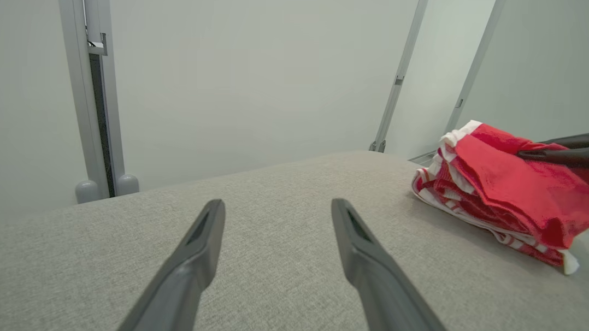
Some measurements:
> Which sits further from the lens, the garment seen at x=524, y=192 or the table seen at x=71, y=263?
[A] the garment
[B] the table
A
